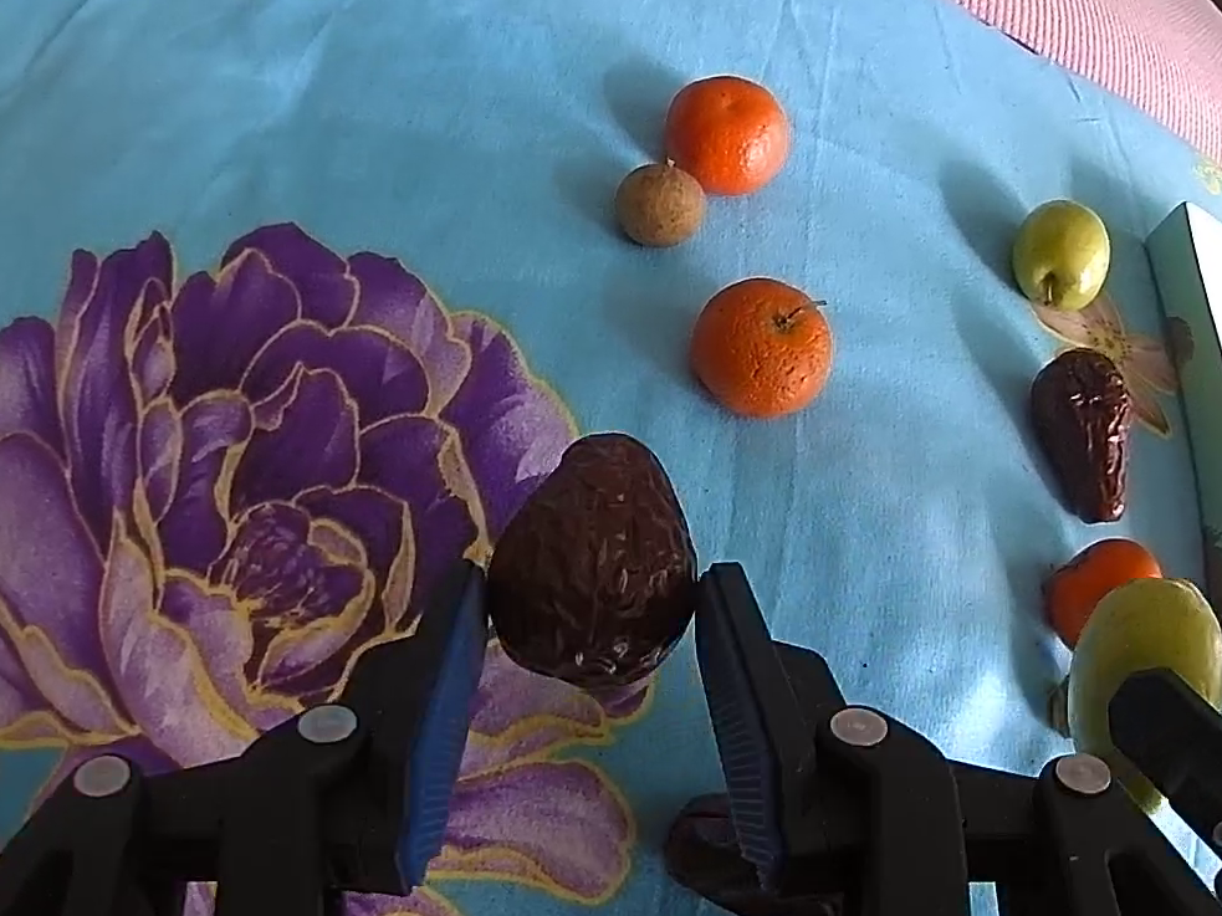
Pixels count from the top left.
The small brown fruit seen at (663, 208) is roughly 2.5 cm across.
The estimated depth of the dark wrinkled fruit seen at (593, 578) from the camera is 11.6 cm.
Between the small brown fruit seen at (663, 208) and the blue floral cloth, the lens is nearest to the blue floral cloth.
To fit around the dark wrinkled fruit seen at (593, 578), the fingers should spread 3.4 cm.
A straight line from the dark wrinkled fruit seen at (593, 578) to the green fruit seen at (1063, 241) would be 22.0 cm long.
